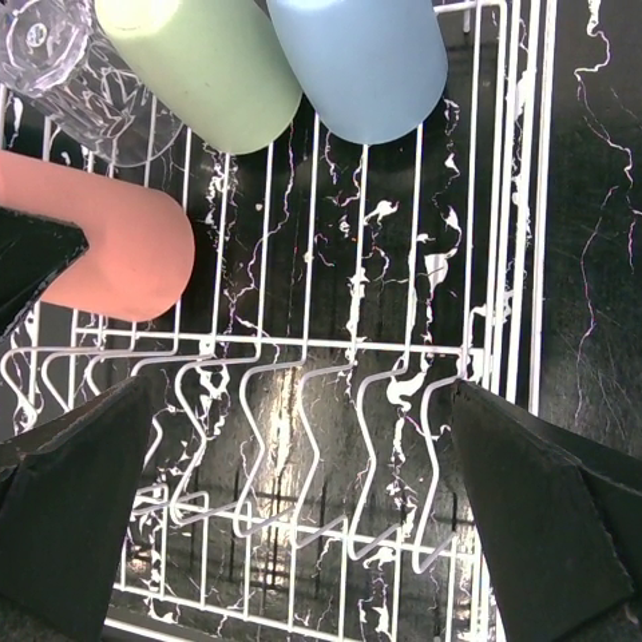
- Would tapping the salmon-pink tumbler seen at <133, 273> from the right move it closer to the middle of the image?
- No.
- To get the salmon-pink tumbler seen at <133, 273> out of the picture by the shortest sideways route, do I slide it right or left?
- Left.
